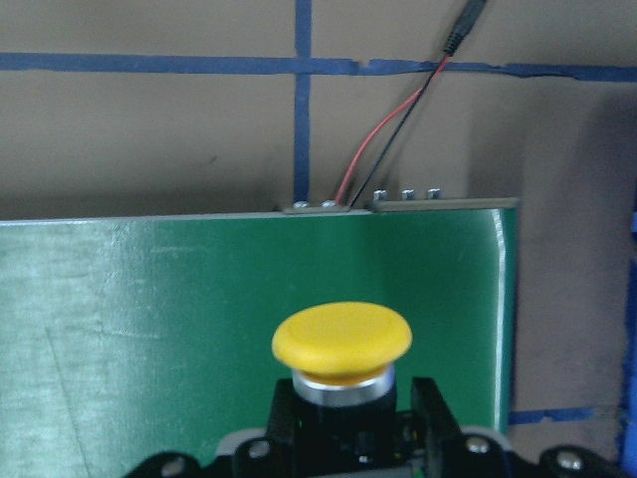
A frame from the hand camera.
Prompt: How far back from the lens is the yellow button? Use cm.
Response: 14.2 cm

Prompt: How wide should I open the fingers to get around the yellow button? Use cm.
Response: 4.4 cm

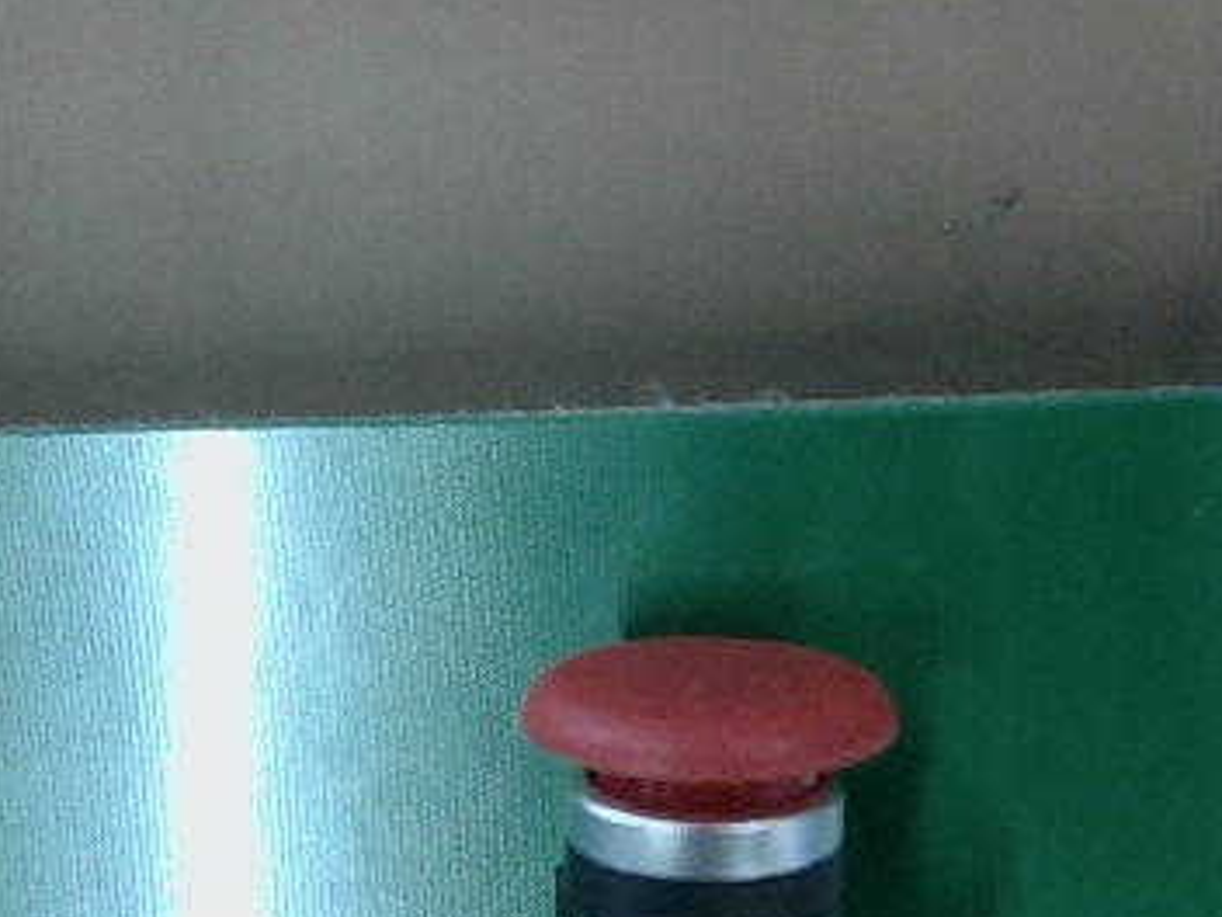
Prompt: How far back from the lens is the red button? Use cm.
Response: 17.0 cm

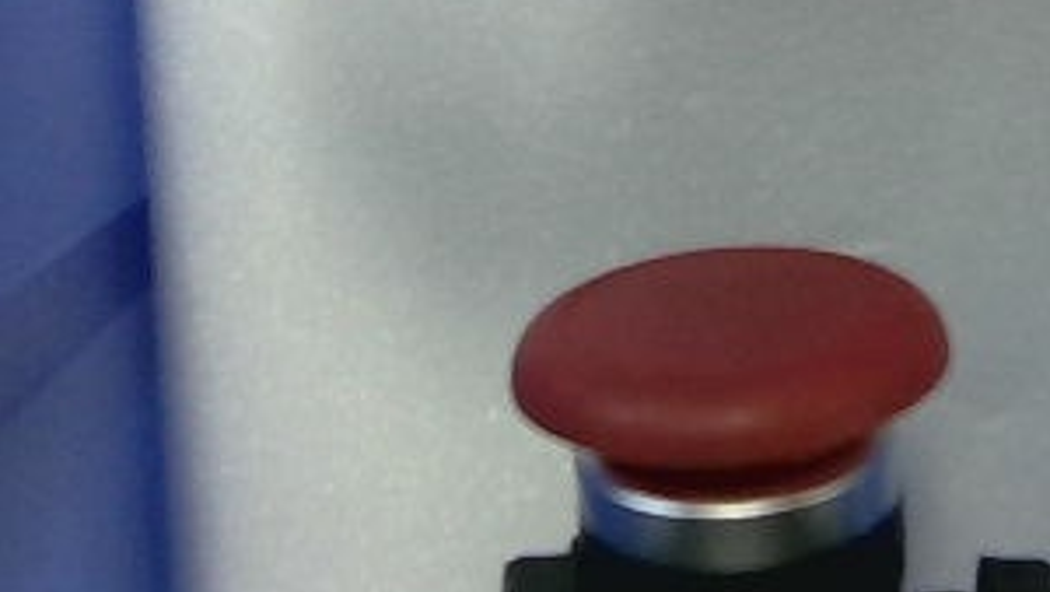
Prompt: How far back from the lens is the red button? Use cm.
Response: 14.3 cm

